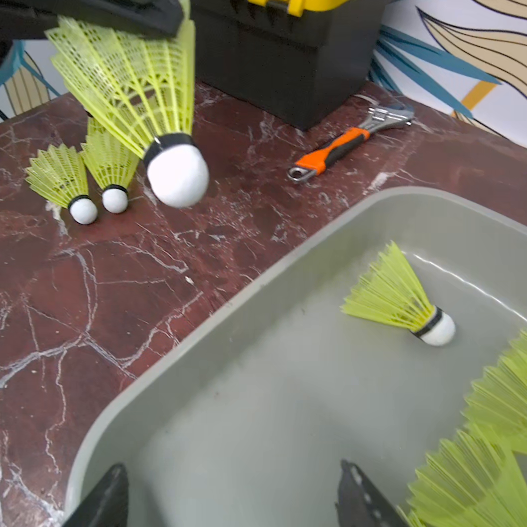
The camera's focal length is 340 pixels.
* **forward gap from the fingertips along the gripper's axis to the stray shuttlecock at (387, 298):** 16 centimetres
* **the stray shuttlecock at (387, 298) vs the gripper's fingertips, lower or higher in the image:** higher
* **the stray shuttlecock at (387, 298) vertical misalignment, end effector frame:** 3 centimetres down
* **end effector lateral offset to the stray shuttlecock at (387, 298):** 11 centimetres right
